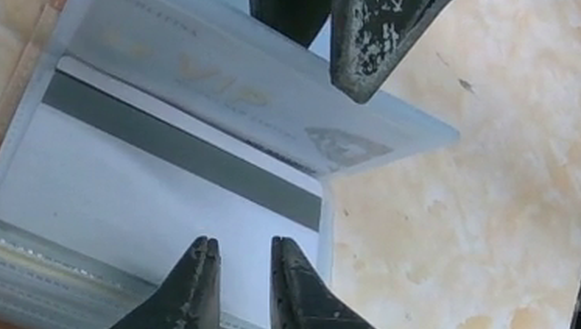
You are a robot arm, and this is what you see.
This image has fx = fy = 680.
i need the depth for the point at x=419, y=31
Measure in inches.
6 in

For this image, is the point at x=422, y=231 less than 4 in away from the camera?
no

Could you estimate how far the point at x=514, y=86 is from the camera? Measure in inches.
12 in

Work out how far the point at x=190, y=86 is from the camera's viewpoint. Measure in inches.
7 in

distance from camera to the point at x=382, y=99? Measure in inches.
7 in

What's the range from the camera to the point at x=25, y=69? Measure in inches.
7 in

distance from camera to the point at x=94, y=25? Measure in inches.
6 in

Kindly provide the distance between the point at x=514, y=86 and the point at x=94, y=25. Measure in inches.
8 in

